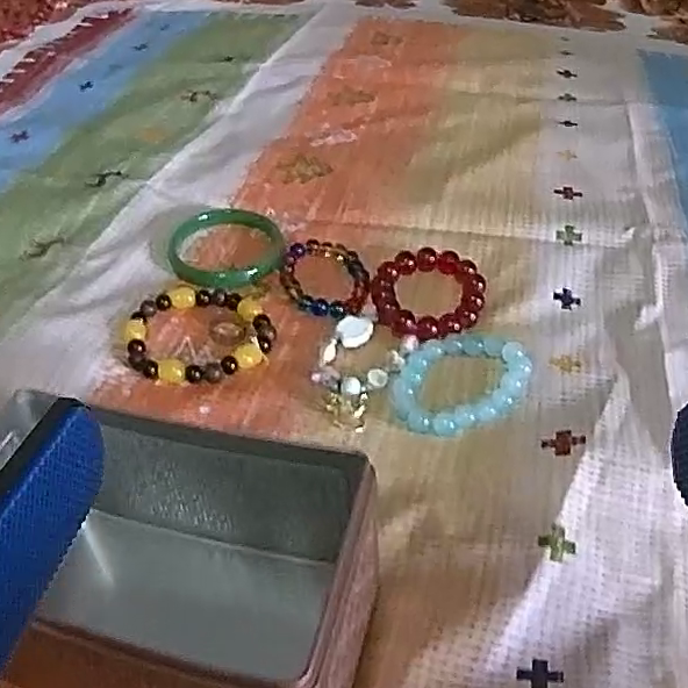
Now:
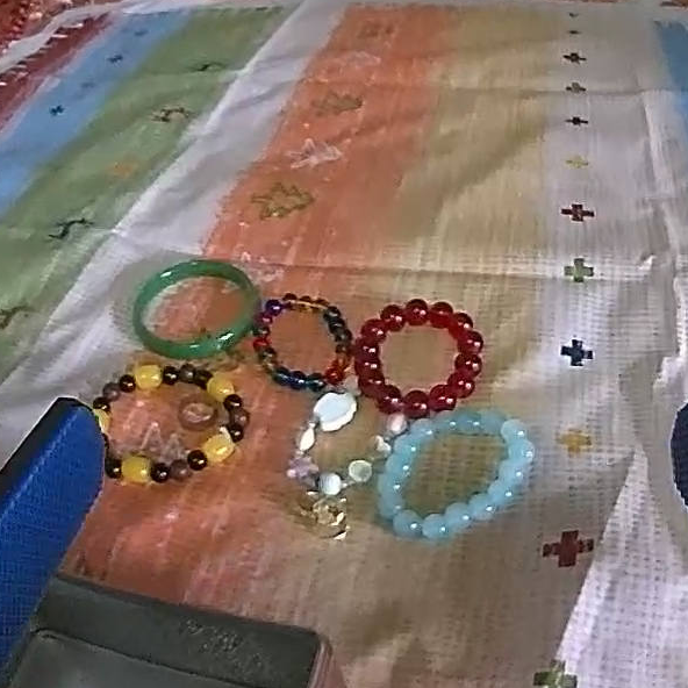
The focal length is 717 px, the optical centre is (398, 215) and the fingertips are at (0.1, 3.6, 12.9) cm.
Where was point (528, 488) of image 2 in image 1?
[526, 396]
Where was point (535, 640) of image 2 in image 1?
[536, 511]
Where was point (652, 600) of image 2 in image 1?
[638, 487]
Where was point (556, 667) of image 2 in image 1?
[556, 532]
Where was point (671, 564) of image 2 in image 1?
[653, 459]
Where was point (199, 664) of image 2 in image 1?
[238, 530]
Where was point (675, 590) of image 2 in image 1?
[658, 481]
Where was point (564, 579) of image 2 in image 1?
[560, 465]
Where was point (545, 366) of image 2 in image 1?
[539, 306]
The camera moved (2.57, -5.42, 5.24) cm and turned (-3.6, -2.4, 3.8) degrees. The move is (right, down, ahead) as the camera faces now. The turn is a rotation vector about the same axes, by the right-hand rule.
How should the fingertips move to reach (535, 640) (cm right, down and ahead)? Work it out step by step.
In image 1: (536, 511)
Lens distortion: too large to triangulate
Estimated depth ≈ 22.3 cm
Right of the camera ≈ 4.9 cm
Down from the camera ≈ 15.4 cm
From the fingertips = (right, down, depth) - fingertips = (4.9, 15.4, 22.3) - (0.1, 3.6, 12.9) = (4.8, 11.8, 9.4) cm
If I closed now, would that point be between the fingertips? no
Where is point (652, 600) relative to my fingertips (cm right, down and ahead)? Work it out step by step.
In image 1: (638, 487)
Lens distortion: too large to triangulate
Estimated depth ≈ 23.2 cm
Right of the camera ≈ 9.7 cm
Down from the camera ≈ 14.7 cm
From the fingertips = (right, down, depth) - fingertips = (9.7, 14.7, 23.2) - (0.1, 3.6, 12.9) = (9.6, 11.1, 10.3) cm
If I closed now, would that point be between the fingertips? no
